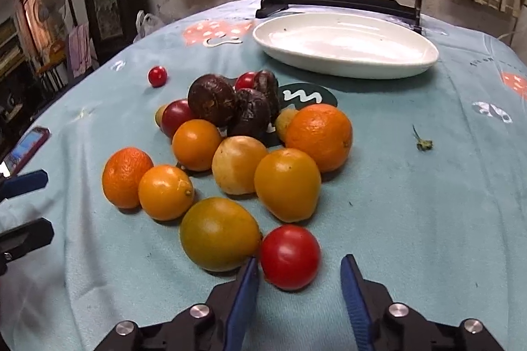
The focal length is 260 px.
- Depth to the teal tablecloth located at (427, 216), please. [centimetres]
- 14.8 cm
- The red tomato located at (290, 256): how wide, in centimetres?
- 3.0 cm
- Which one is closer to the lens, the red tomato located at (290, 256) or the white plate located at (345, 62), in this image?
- The red tomato
